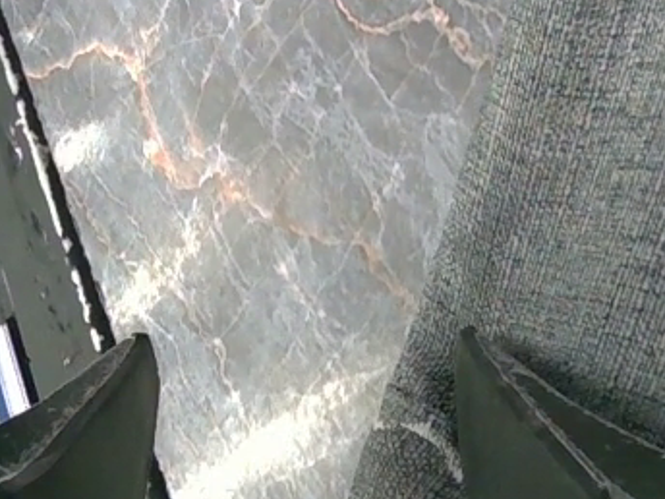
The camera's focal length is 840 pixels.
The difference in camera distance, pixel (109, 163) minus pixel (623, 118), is 10 centimeters.
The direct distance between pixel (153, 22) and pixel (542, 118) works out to 12 centimeters.
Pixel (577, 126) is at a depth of 14 centimeters.
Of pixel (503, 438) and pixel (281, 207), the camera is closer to pixel (503, 438).
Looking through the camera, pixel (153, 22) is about 23 centimeters away.
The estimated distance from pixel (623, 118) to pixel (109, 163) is 15 centimeters.
